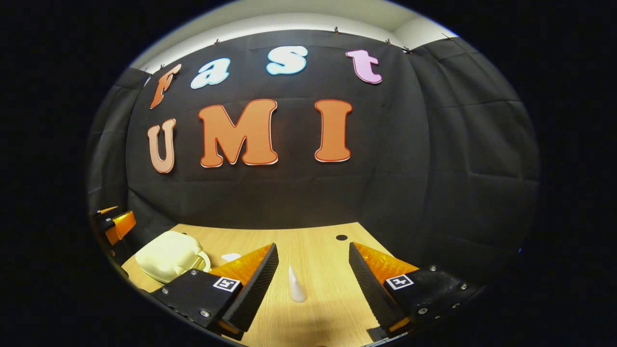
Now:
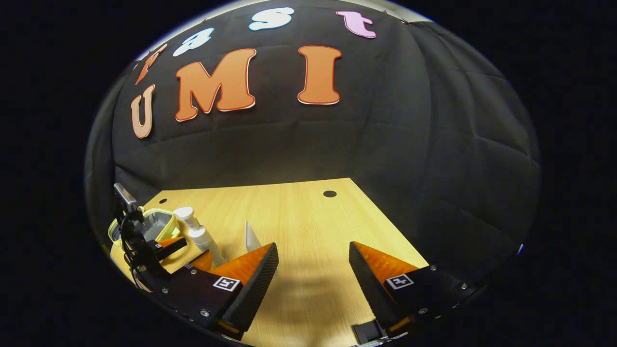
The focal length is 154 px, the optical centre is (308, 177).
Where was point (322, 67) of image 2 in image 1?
[336, 124]
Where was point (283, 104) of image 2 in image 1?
[302, 162]
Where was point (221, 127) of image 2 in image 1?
[245, 178]
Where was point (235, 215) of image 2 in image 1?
hidden
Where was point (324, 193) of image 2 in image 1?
[336, 237]
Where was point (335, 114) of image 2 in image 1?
[347, 169]
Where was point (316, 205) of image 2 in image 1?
[330, 247]
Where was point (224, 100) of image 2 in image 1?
[249, 154]
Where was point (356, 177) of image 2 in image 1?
[364, 221]
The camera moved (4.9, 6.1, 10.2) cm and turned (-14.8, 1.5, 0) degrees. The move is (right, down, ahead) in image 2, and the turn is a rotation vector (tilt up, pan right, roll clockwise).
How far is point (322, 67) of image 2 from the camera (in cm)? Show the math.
In image 1: (336, 124)
Lens distortion: too large to triangulate
Depth ≈ 43.7 cm
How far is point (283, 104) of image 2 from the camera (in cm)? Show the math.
In image 1: (302, 162)
Lens distortion: too large to triangulate
Depth ≈ 49.8 cm
